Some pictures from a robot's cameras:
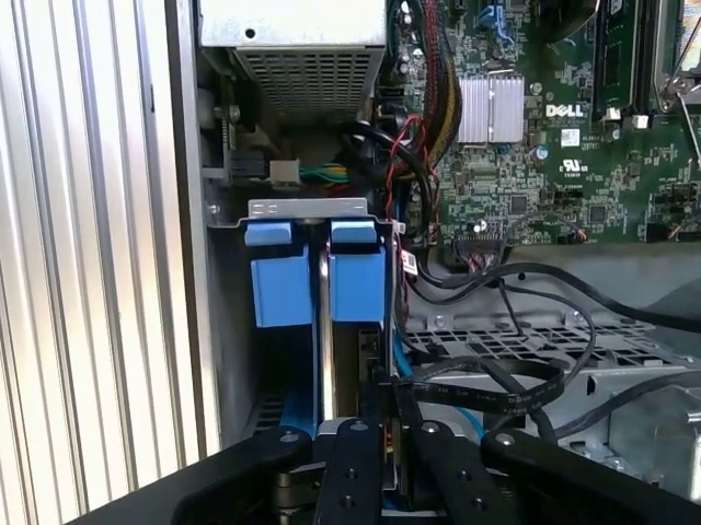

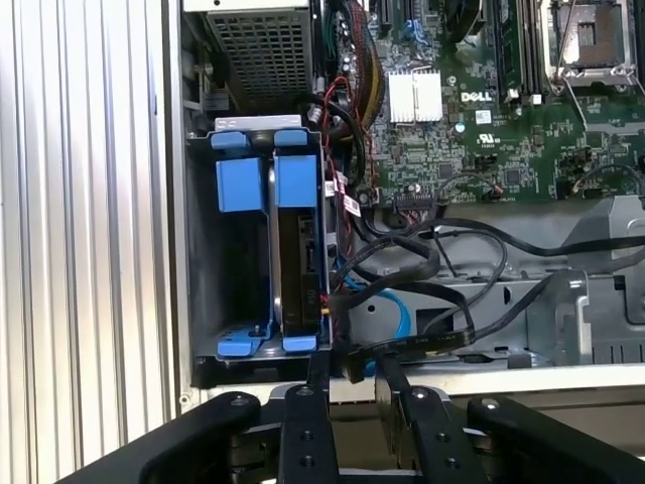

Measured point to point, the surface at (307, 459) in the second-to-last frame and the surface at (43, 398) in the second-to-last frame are 0.312 m apart.
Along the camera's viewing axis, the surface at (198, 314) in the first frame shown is 0.152 m out.
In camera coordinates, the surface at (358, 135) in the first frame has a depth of 0.233 m.
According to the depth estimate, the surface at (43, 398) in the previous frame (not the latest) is 0.318 m from the camera.
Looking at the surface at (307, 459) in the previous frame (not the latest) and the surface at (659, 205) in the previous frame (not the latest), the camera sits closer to the surface at (307, 459) in the previous frame (not the latest).
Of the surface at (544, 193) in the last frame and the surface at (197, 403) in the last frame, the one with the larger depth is the surface at (544, 193) in the last frame.
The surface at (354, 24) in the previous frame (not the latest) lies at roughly 0.144 m from the camera.
